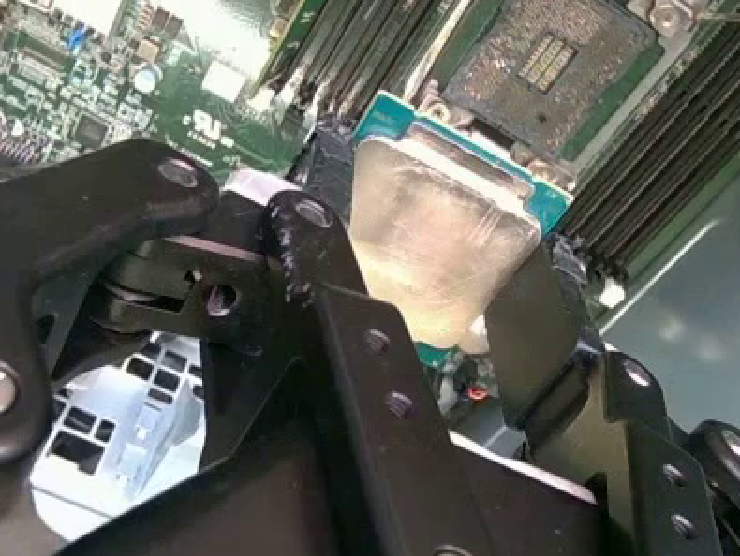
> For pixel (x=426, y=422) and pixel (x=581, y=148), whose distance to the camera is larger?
pixel (x=581, y=148)
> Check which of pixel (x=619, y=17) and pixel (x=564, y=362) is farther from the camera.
pixel (x=619, y=17)
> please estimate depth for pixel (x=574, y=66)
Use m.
roughly 0.259 metres
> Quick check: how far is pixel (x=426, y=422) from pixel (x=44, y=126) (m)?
roughly 0.256 metres
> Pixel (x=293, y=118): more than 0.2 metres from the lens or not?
yes
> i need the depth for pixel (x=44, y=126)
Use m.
roughly 0.286 metres
